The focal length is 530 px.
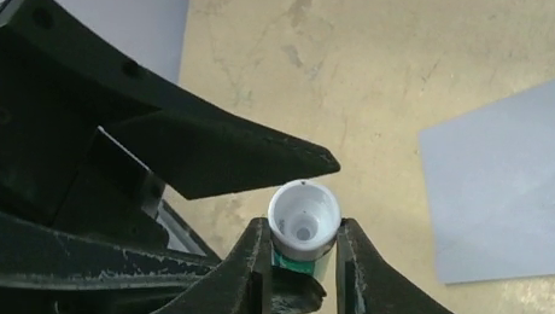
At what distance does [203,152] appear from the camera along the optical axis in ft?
0.652

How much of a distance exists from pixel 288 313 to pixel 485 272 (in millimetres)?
212

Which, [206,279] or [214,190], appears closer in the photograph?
[206,279]

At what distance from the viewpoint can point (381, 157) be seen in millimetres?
414

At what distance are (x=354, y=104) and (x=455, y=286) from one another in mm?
173

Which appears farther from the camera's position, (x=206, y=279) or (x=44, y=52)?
(x=44, y=52)

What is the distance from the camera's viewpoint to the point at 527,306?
0.304 metres

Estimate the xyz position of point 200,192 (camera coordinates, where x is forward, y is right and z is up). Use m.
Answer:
(0.223, -0.032, -0.015)

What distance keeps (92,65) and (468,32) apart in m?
0.258

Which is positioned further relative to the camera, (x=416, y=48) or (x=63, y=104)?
(x=416, y=48)

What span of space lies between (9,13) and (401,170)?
29.1 cm

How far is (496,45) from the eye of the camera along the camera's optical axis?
0.328 metres

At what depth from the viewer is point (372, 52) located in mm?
427

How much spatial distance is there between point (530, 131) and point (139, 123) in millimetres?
231

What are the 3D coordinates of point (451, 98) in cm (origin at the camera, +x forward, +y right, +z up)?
(35.7, 12.1, 4.1)

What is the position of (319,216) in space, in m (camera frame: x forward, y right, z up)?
(0.144, 0.012, -0.016)

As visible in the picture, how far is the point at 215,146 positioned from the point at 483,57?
0.725 ft

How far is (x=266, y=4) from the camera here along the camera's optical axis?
57.4cm

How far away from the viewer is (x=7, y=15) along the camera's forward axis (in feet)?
0.575

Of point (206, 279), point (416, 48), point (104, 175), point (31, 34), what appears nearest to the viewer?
point (206, 279)

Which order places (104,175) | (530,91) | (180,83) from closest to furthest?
(104,175), (530,91), (180,83)

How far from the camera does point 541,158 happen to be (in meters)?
0.299

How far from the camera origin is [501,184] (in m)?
0.321
